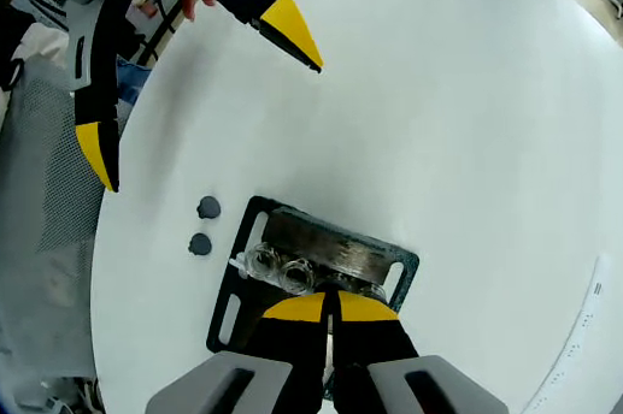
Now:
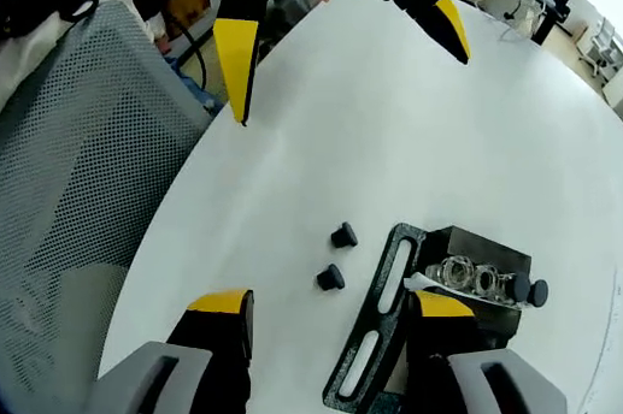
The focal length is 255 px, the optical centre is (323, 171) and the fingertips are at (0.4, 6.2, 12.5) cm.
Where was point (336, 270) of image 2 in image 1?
[201, 239]
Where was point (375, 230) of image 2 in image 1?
[237, 202]
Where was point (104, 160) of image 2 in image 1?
[66, 166]
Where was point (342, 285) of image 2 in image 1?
[206, 252]
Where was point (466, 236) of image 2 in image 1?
[289, 226]
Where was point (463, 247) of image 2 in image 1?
[279, 236]
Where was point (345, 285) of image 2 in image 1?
[210, 251]
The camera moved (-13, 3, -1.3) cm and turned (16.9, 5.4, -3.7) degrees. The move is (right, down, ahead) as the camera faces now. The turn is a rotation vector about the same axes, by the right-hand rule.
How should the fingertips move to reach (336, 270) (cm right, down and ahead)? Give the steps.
Same point in image 1: (201, 239)
Lens distortion: too large to triangulate
Depth ≈ 16.6 cm
Right of the camera ≈ 0.9 cm
Down from the camera ≈ 6.8 cm
From the fingertips = (right, down, depth) - fingertips = (0.9, 6.8, 16.6) - (0.4, 6.2, 12.5) = (0.5, 0.6, 4.1) cm
Between the fingers? no
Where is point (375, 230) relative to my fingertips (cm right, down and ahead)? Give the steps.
Same point in image 1: (237, 202)
Lens distortion: small
Corrected for the turn = (237, 202) rotated by (-16.9, -5.4, 3.7) degrees = (196, 279)
Disparity in x = 196 - 375 = -179 px
Pixels from centre = 196 - 323 = -127 px
Depth = (focal length · move right - pixels from centre · move ahead) / disparity = (255 · (-13) - (-127) · (-1.3)) / (-179) = (-3315 - 165.1) / (-179) = -3480.1 / (-179) = 19.4 cm
Right of the camera ≈ 4.1 cm
Down from the camera ≈ 4.7 cm
From the fingertips = (right, down, depth) - fingertips = (4.1, 4.7, 19.4) - (0.4, 6.2, 12.5) = (3.7, -1.5, 6.9) cm
Between the fingers? no
